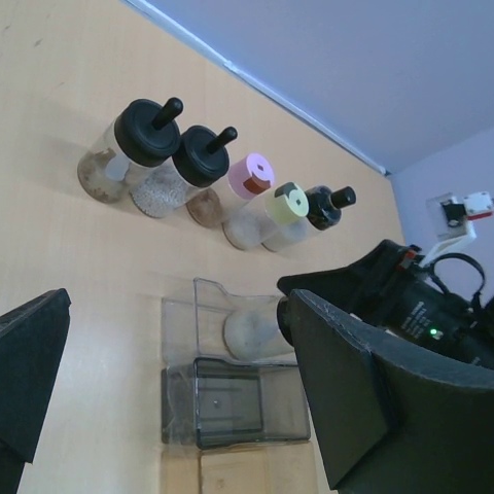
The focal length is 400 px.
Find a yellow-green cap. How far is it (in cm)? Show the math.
Position in the image: (286, 203)
Opposite edges: (267, 213), (305, 194)
Apparent size = sqrt((305 - 267)^2 + (213 - 194)^2) = 42 px
True size ≈ 5.5 cm
Distance from the camera = focal length * true size / apparent size = 400 * 5.5 / 42 = 52.4 cm
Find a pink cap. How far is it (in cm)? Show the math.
Position in the image: (251, 175)
Opposite edges: (232, 188), (269, 164)
Apparent size = sqrt((269 - 232)^2 + (188 - 164)^2) = 44 px
True size ≈ 5.4 cm
Distance from the camera = focal length * true size / apparent size = 400 * 5.4 / 44 = 49.1 cm
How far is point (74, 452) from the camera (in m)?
0.353
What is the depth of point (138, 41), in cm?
57.6
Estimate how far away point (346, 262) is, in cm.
73.9
